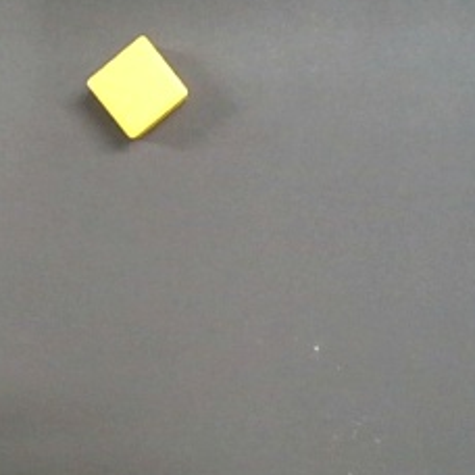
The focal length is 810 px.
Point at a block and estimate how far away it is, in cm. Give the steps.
Pixel: (136, 88)
Edges: (106, 115), (170, 62)
Apparent size = √((170 - 106)² + (115 - 62)²) = 83 px
Actual size ≈ 5.6 cm
Depth = focal length × actual size / apparent size = 810 × 5.6 / 83 = 54.7 cm
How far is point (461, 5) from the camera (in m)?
0.569
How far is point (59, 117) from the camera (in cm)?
59.9
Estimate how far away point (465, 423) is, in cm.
60.9
